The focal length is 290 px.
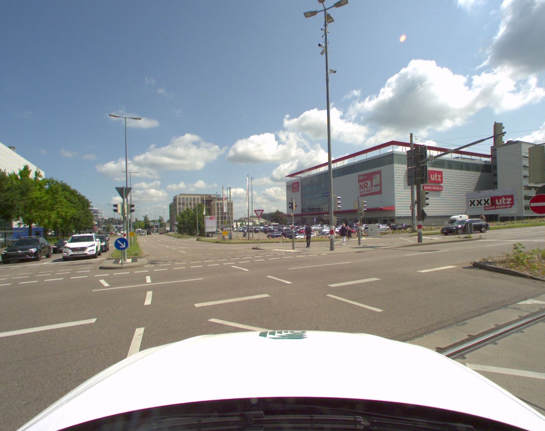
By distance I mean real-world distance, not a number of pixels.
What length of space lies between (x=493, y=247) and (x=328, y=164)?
904 centimetres

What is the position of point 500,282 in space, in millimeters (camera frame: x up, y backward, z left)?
(-1442, -6148, -4961)

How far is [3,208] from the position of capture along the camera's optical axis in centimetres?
3478

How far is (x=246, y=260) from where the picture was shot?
44.7 ft

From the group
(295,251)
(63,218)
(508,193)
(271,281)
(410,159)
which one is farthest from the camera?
(63,218)

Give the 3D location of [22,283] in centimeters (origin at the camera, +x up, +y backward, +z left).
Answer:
(-228, -996, 844)

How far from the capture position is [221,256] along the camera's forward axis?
54.0 ft

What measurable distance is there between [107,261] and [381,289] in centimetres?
1594

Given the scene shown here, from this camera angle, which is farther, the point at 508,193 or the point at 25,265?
the point at 508,193

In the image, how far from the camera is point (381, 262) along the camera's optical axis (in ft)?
33.7

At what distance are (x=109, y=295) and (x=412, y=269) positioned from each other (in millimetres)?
8231

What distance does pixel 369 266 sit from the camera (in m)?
9.59

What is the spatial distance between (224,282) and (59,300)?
152 inches

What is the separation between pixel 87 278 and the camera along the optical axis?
10527mm

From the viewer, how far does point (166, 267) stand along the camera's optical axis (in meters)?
12.6

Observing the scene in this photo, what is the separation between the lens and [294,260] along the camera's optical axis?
1241 cm

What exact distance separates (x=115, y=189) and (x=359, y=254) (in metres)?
13.3

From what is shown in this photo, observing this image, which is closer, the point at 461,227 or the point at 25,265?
the point at 25,265

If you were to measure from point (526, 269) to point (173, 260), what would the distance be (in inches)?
561

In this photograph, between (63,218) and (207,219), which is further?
(207,219)

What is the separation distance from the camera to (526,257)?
25.4 ft

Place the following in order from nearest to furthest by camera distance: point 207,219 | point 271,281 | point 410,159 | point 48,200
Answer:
point 271,281, point 410,159, point 48,200, point 207,219

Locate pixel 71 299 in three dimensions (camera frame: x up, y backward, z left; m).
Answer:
(-1.97, -6.97, 4.77)
